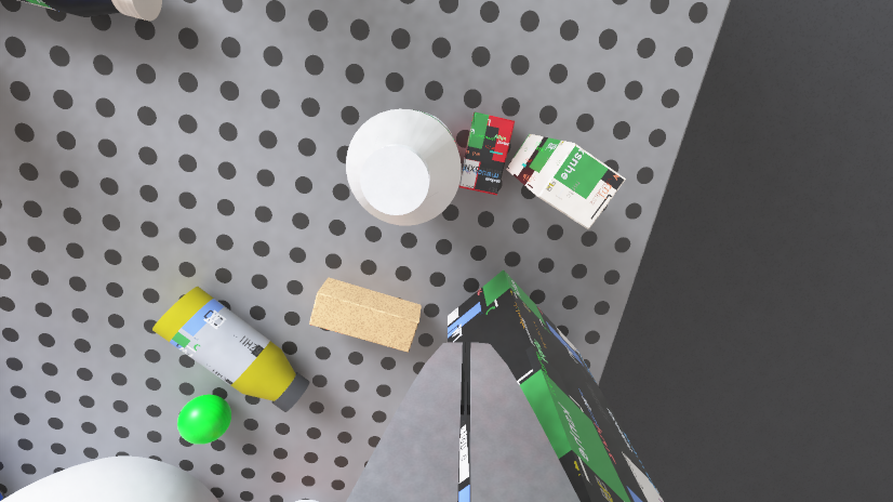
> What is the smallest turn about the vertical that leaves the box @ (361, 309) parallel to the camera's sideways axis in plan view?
about 18°
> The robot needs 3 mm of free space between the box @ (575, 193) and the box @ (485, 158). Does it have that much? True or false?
true
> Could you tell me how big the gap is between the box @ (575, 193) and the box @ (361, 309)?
about 131 mm
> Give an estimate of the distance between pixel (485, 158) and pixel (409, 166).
about 133 mm
